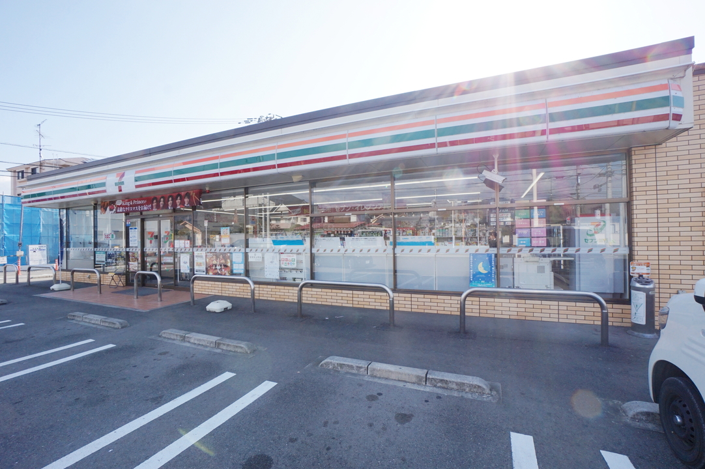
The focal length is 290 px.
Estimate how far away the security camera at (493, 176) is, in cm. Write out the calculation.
Edges: (481, 173), (505, 179)
True size ≈ 39.7 cm
Apparent size = √((505 − 481)² + (179 − 173)²) = 25 px
Depth = focal length × true size / apparent size = 290 × 39.7 / 25 = 460.5 cm
